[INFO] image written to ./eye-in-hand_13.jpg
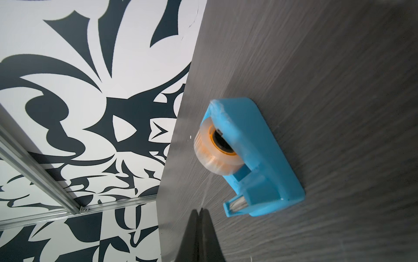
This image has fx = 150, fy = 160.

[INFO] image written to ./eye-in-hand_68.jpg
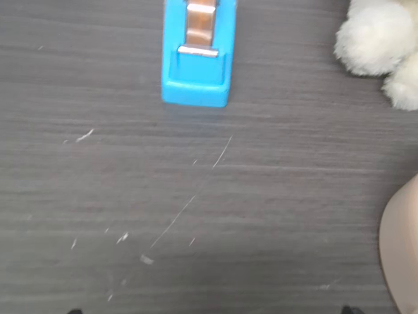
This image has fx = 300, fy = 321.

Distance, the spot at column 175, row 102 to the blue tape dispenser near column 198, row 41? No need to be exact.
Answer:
44 mm.
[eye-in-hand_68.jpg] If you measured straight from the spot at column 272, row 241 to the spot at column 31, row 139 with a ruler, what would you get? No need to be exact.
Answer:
163 mm.
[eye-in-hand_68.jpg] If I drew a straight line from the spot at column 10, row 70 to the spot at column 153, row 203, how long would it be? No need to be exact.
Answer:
150 mm.
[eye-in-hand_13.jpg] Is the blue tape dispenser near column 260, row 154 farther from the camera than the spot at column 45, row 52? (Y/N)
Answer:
N.
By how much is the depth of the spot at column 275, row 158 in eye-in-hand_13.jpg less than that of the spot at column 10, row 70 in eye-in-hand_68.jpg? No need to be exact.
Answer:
119 mm.
